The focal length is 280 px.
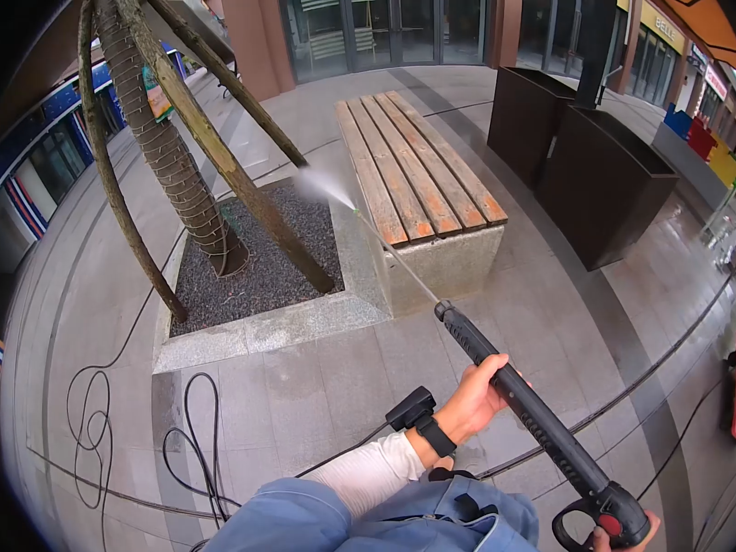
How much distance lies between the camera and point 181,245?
1996mm

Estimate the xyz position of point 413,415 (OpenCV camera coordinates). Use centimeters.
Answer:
(5.5, 17.8, 32.6)

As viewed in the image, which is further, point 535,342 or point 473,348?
point 535,342

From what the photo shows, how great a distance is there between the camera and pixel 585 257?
1.51 metres

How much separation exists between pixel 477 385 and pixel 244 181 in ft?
3.67

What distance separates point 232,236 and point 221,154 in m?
0.77

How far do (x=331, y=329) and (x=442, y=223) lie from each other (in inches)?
31.22

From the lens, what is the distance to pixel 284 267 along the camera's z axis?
5.821 feet

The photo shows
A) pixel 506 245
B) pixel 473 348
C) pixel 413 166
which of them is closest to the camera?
pixel 473 348

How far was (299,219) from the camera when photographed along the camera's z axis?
2.02 meters

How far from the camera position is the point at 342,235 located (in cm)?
177.5

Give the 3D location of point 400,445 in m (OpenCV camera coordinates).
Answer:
(0.036, 0.205, 0.297)

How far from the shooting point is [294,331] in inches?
56.96

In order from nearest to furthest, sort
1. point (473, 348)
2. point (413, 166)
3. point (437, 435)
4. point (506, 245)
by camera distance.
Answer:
point (437, 435), point (473, 348), point (413, 166), point (506, 245)

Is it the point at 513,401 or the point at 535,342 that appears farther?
the point at 535,342

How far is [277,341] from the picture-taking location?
1.44m

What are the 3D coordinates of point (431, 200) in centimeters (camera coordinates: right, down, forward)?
(24.6, -29.8, 107.5)

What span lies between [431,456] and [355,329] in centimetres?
114.3

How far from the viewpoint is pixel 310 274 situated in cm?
148.6

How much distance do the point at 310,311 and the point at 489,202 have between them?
1.03 metres

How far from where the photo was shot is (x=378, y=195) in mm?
1136

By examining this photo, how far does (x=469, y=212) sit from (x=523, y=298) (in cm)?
73.8

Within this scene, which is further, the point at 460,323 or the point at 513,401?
the point at 460,323
